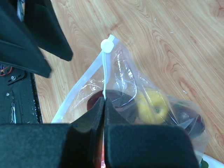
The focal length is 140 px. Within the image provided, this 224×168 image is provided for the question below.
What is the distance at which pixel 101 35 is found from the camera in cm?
41.1

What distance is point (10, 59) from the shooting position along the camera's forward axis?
0.14m

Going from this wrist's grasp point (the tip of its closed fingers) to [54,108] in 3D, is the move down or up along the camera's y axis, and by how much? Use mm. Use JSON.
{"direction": "down", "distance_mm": 48}

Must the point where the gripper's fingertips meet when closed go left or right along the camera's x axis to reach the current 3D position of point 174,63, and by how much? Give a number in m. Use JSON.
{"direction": "right", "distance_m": 0.163}

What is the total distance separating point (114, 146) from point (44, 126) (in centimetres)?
1.8

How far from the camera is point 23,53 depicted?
5.42 inches

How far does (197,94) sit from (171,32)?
175mm

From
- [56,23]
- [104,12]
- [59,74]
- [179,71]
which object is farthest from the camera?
[104,12]

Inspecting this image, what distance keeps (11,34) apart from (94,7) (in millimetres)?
392

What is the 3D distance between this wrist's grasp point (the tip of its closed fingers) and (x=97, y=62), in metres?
0.25

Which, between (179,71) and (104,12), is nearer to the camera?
(179,71)

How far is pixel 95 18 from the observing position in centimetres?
43.9

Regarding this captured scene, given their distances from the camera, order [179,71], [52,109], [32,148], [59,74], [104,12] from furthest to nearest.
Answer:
[104,12]
[59,74]
[52,109]
[179,71]
[32,148]

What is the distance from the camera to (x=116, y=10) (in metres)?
0.43

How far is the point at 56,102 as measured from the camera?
1.207 feet

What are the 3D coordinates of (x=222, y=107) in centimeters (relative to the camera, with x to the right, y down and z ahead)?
(23.3, 5.0, 28.1)

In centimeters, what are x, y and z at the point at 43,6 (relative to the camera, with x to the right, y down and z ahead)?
(-8.2, -9.3, 16.3)

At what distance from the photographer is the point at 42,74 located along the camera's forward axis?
14.8 centimetres

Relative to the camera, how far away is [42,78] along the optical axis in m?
0.40

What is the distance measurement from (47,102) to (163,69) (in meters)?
0.32

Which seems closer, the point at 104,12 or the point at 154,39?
the point at 154,39

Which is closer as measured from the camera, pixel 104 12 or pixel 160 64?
pixel 160 64

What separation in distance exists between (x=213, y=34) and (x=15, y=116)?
1.862 ft

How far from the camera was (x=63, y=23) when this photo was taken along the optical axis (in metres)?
0.46

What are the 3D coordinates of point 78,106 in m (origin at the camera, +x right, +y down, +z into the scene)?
(-0.085, 0.062, 0.352)

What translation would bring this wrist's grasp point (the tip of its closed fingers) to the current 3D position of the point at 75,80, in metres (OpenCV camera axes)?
(-0.091, -0.028, 0.229)

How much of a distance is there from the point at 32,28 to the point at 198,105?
0.34 meters
